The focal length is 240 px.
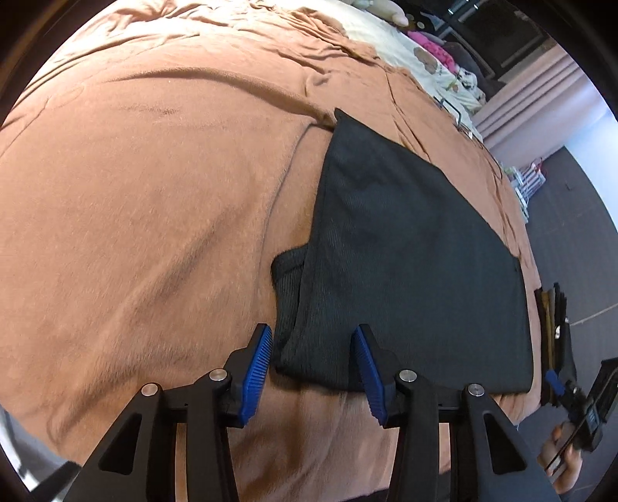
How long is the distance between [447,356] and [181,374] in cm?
18.3

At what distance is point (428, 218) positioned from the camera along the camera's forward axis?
211 millimetres

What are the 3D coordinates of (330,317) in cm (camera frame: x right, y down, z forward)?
(1.0, 2.7, 12.2)

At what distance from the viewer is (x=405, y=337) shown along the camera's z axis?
0.472ft

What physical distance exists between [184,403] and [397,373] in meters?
0.075

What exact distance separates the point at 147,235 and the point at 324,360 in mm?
110

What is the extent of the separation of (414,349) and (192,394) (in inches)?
5.39

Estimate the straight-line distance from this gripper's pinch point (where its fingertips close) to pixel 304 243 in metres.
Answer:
0.049

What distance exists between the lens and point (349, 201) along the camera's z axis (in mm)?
165

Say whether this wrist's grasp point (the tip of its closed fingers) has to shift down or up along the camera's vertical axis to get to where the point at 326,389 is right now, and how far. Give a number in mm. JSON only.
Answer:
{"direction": "down", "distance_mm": 30}

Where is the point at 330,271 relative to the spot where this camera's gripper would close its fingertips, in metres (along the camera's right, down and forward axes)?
(0.012, -0.032, 0.003)

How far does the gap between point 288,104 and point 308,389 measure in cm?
24.0

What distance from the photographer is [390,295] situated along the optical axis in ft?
0.494

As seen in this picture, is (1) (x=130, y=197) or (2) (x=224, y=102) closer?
(1) (x=130, y=197)

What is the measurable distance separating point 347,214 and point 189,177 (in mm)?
106

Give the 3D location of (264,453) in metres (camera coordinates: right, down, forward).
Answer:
(-0.022, 0.089, 0.085)

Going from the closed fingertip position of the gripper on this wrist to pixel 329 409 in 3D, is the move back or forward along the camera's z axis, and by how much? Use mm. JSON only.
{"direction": "back", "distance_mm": 22}

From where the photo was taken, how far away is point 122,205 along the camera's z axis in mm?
94

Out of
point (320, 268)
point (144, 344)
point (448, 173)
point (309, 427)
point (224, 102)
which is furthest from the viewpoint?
point (448, 173)

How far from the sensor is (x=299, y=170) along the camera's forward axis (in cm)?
16.5

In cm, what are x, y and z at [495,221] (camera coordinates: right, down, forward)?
(44.3, -10.7, 43.3)

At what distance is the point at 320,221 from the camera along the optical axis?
0.480ft

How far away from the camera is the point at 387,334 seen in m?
0.137

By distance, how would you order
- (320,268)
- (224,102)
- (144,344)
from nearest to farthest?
1. (144,344)
2. (320,268)
3. (224,102)

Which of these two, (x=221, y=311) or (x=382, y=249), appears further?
(x=382, y=249)

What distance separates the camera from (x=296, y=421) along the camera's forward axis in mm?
99

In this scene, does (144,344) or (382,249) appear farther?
(382,249)
